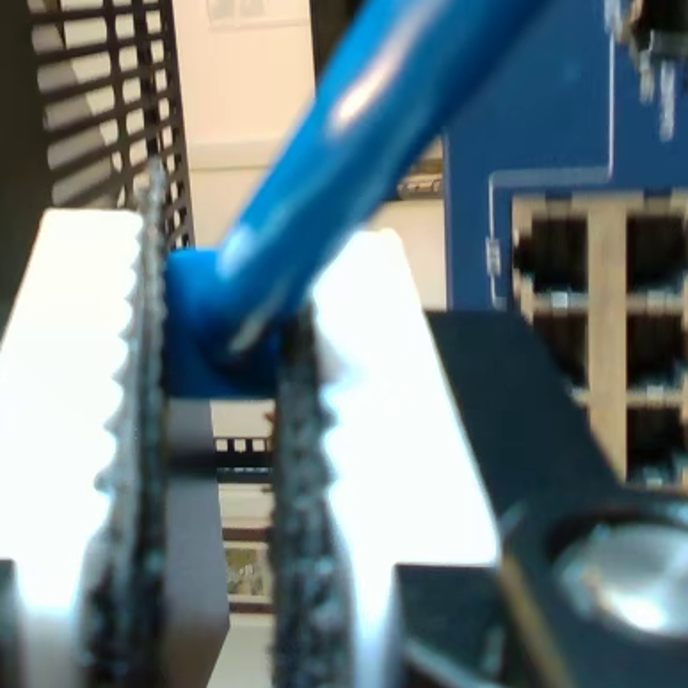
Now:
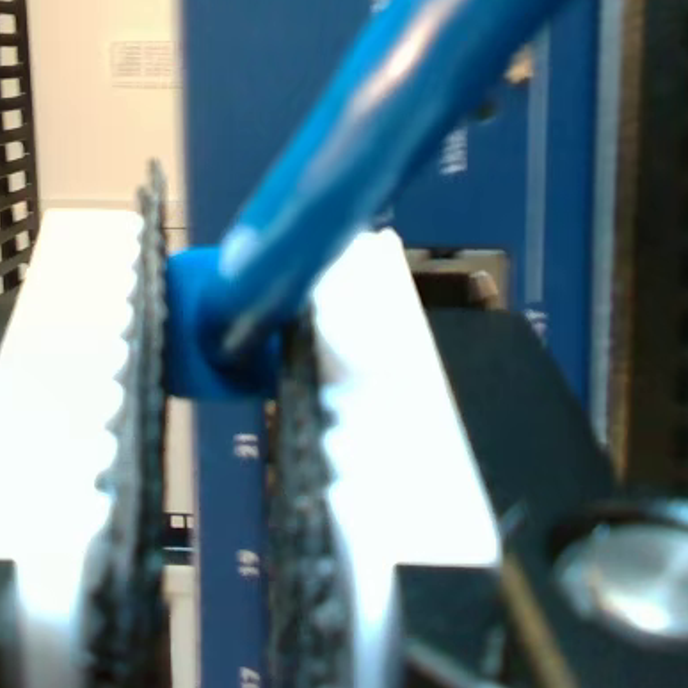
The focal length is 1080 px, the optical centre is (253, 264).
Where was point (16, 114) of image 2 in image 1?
[160, 47]
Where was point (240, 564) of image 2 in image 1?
hidden
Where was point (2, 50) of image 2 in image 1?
out of view
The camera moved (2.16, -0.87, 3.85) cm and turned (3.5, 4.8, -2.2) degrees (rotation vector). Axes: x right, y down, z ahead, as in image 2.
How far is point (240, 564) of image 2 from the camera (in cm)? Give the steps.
Same point in image 1: hidden, so can't triangulate
Depth by eye: about 13.1 cm
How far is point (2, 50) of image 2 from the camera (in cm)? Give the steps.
Same point in image 1: out of view, so can't triangulate
Depth by eye: about 49.7 cm
